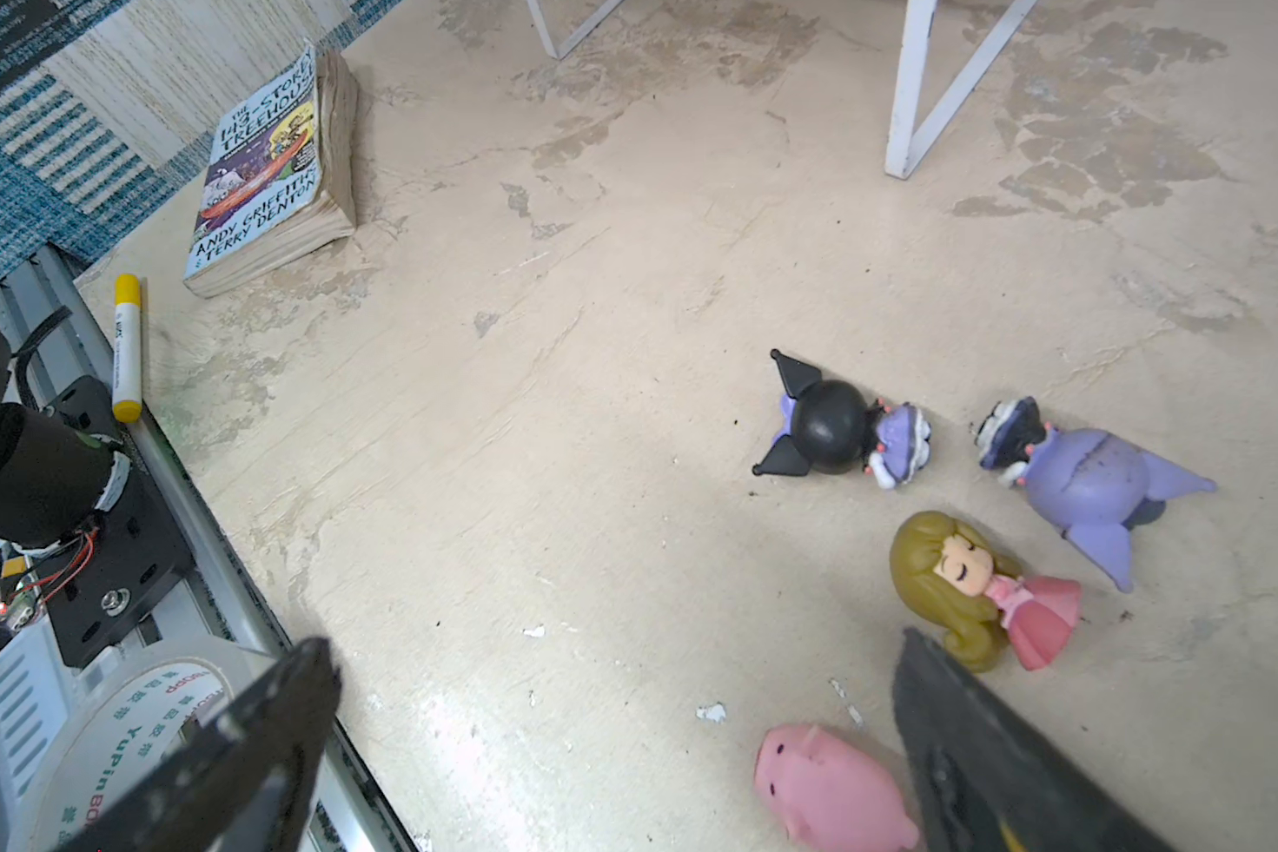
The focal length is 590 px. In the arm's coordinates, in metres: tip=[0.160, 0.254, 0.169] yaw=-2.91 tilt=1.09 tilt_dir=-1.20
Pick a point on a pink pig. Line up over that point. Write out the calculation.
Pink pig: pixel (824, 788)
Where the gripper would land: (720, 736)
Gap right in the image ≈ 0.034 m
Gap up in the image ≈ -0.015 m
Image right, in the arm's axes = (cos(yaw), sin(yaw)) = (cos(-2.91), sin(-2.91)) = (-0.973, -0.230)
Image up, in the arm's axes = (-sin(yaw), cos(yaw)) = (0.230, -0.973)
Move = gap right · image right + gap up · image up = 0.034 · (-0.973, -0.230) + (-0.015) · (0.230, -0.973) = (-0.037, 0.007) m
Target = tip + move = (0.160, 0.254) + (-0.037, 0.007) = (0.123, 0.261) m
Length of the move = √((-0.037)² + 0.007²) = 0.038 m
Lined up already (within 0.02 m)? 0.038 ≥ 0.02, so no
